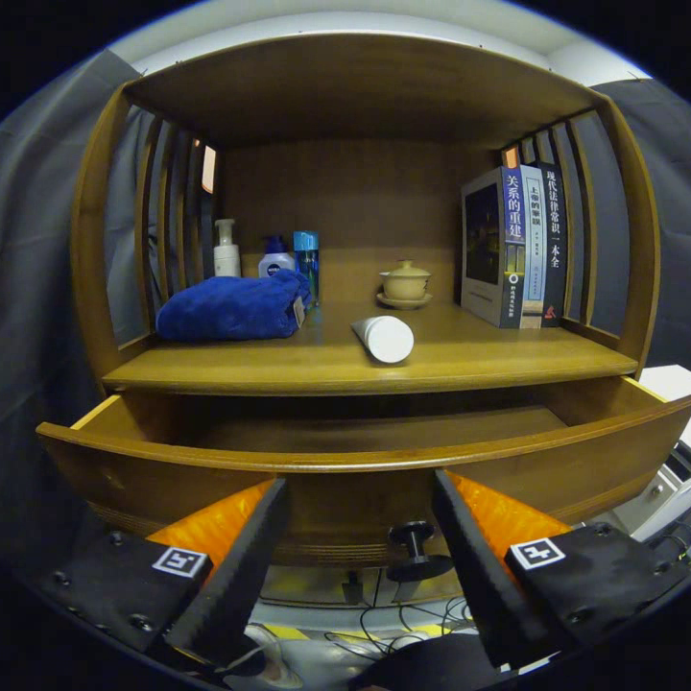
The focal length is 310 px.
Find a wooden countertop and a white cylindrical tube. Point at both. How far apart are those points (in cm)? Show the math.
Wooden countertop: pixel (483, 360), depth ≈ 26.6 cm
White cylindrical tube: pixel (385, 338), depth ≈ 24.7 cm
Gap across the image ≈ 9.3 cm
Depth gap = 26.6 − 24.7 = 1.9 cm
Straight-line distance = √(gap across the image² + depth gap²) = √(9.3² + 1.9²) = 9.5 cm
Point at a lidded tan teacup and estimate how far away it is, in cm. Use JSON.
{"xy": [405, 281], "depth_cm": 46.4}
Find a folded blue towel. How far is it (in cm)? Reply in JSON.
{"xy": [231, 307], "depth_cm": 32.1}
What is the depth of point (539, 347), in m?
0.296
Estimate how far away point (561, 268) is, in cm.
34.7
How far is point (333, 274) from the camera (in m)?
0.550
